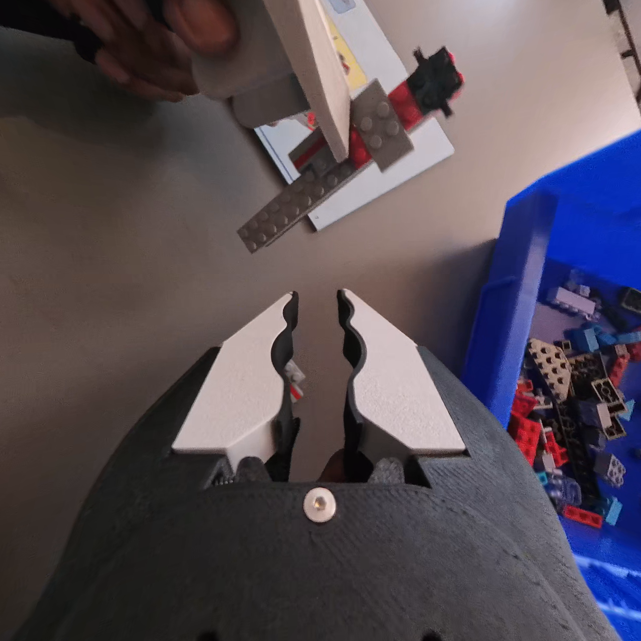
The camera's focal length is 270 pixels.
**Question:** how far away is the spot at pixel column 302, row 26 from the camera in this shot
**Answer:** 9.5 cm

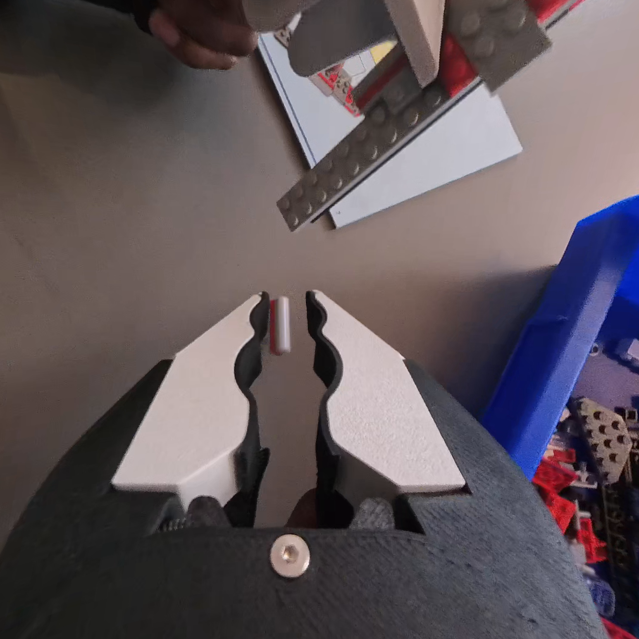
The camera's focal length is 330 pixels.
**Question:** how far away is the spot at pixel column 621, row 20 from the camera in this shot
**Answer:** 23.5 cm

